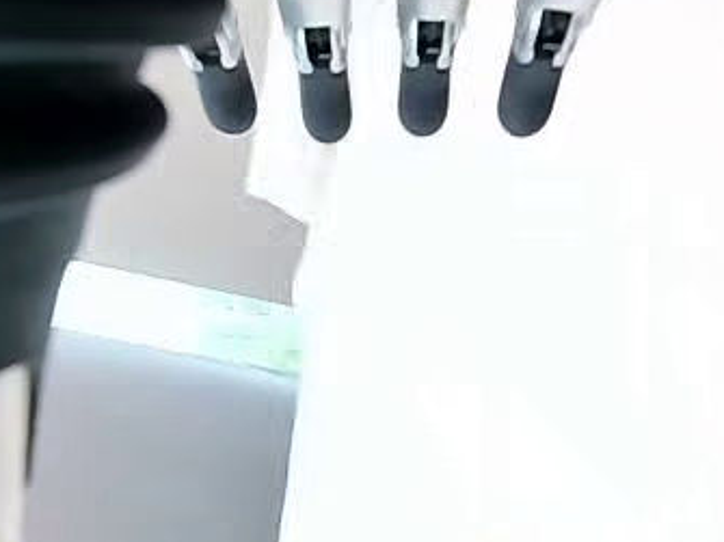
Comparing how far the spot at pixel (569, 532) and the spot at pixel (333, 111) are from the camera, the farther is the spot at pixel (569, 532).
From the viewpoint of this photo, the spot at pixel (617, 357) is 12.2 inches away.
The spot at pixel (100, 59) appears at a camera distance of 2.5 inches.
